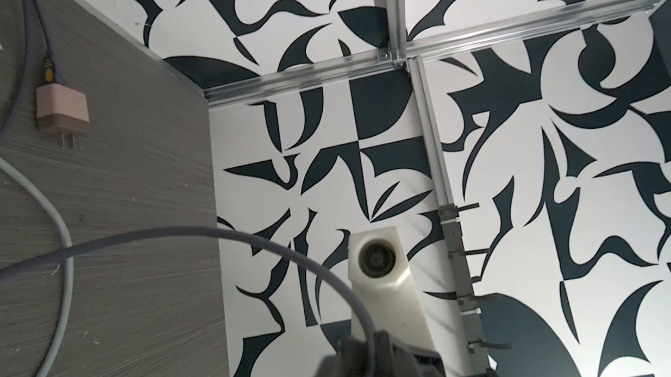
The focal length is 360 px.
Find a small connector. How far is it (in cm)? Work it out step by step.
Location: (63, 117)
Endpoints: (62, 85), (62, 146)
Apparent size = 146 - 85 = 61 px
True size ≈ 6.3 cm
Distance from the camera = focal length * true size / apparent size = 360 * 6.3 / 61 = 37.2 cm
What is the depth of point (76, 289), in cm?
39.0
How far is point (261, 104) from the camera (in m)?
0.819
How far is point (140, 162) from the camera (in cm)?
52.9
